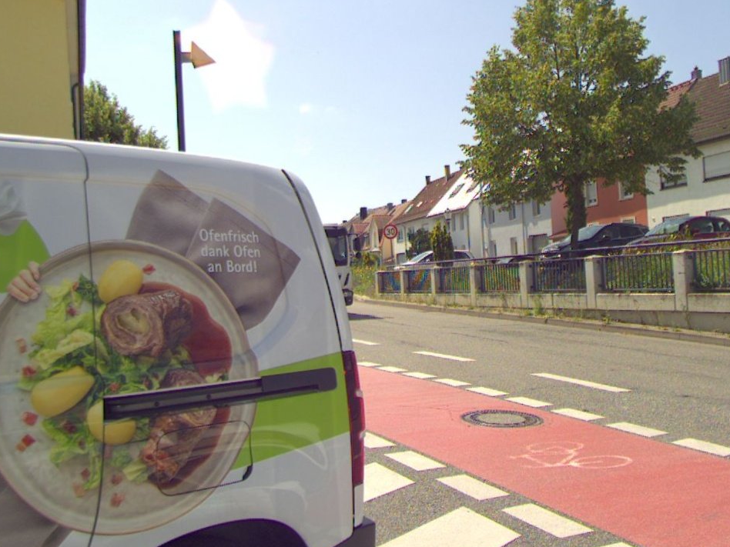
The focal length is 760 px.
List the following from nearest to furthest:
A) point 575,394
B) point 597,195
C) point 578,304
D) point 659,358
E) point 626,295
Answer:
point 575,394
point 659,358
point 626,295
point 578,304
point 597,195

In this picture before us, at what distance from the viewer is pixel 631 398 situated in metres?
7.95

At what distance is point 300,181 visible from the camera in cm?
242

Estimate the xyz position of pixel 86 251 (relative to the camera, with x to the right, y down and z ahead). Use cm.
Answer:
(-74, -6, 200)

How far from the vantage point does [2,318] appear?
2.01 meters

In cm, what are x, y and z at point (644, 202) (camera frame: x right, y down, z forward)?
(1717, -421, 4684)

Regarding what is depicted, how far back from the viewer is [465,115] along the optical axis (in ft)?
73.5

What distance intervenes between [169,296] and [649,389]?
7.50 meters

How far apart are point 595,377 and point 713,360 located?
2559mm

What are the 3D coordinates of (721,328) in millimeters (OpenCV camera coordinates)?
(6462, 947, 13882)

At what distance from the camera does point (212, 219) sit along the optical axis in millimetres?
2233

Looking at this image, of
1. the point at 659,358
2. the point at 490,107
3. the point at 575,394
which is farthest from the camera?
the point at 490,107

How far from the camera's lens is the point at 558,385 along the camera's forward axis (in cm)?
862

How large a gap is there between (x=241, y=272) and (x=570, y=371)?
26.8 feet

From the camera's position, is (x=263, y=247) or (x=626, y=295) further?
(x=626, y=295)

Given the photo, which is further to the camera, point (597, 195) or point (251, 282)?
point (597, 195)

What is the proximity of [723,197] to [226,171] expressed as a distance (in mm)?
43427

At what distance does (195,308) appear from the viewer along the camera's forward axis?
213cm

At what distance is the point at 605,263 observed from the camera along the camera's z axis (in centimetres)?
1861

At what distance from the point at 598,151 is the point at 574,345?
25.2 feet

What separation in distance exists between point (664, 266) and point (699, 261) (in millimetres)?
878

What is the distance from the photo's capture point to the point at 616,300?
16517mm

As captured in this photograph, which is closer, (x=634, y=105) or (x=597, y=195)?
(x=634, y=105)
